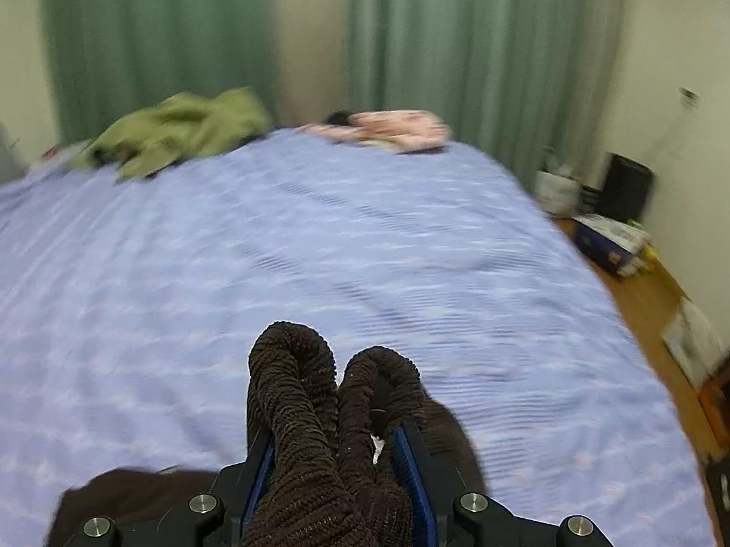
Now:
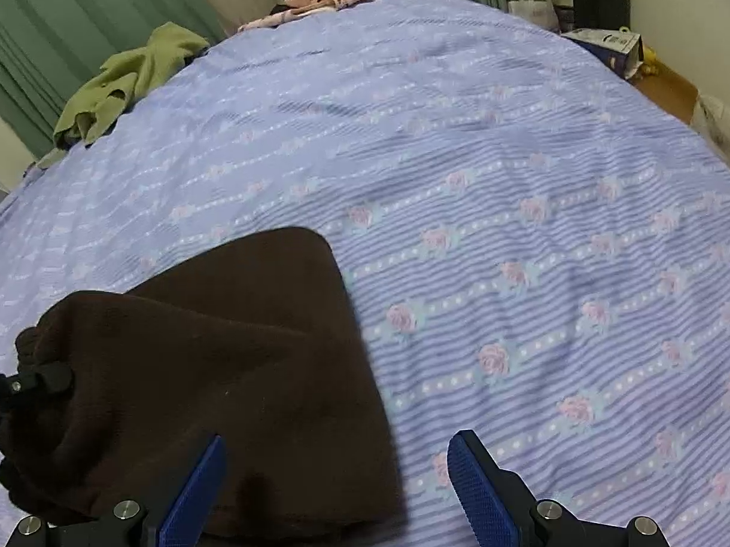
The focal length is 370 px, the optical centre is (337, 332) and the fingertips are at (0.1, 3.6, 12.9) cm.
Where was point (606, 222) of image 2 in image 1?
[570, 491]
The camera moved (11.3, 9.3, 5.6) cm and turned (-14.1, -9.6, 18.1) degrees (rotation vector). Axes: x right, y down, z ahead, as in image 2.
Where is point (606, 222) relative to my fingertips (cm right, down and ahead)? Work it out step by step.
In image 1: (570, 491)
Lens distortion: too large to triangulate
Estimated depth ≈ 22.1 cm
Right of the camera ≈ 20.8 cm
Down from the camera ≈ -8.5 cm
Offset = (right, down, depth) − fingertips = (20.8, -8.5, 22.1) − (0.1, 3.6, 12.9) = (20.7, -12.1, 9.2) cm
Would the fingertips close on that exact spot? no
